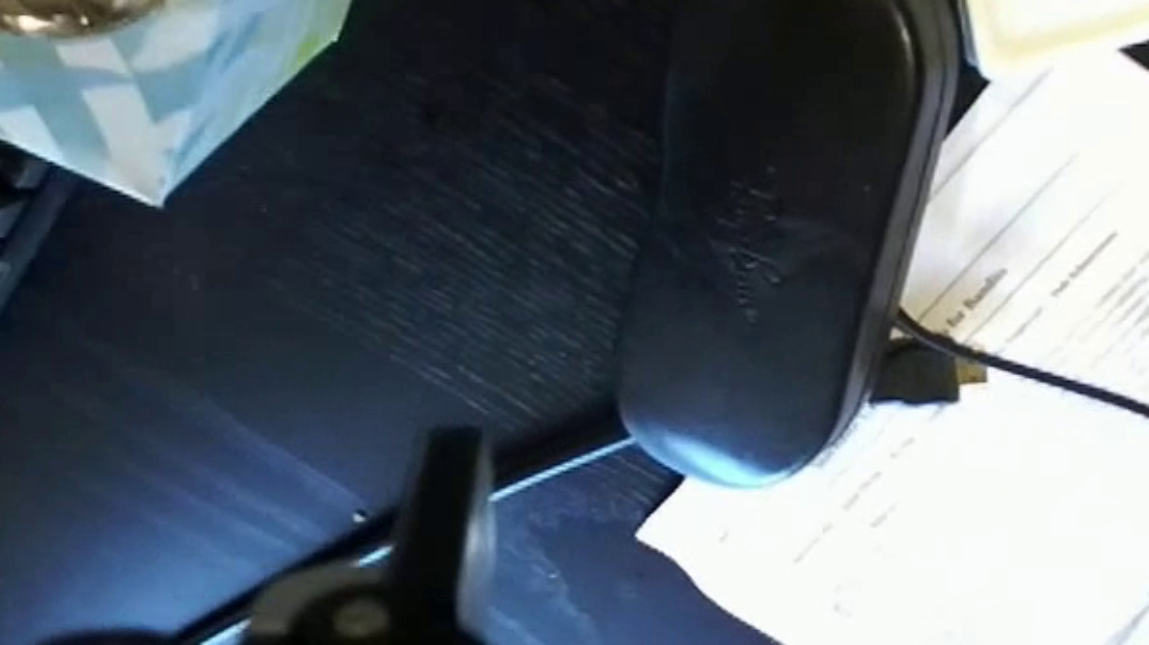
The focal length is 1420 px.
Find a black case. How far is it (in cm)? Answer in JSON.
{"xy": [794, 199], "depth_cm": 37.8}
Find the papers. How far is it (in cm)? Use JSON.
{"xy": [1010, 532], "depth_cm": 47.5}
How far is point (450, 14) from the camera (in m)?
0.412
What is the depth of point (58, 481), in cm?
51.0
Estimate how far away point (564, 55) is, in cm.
41.4
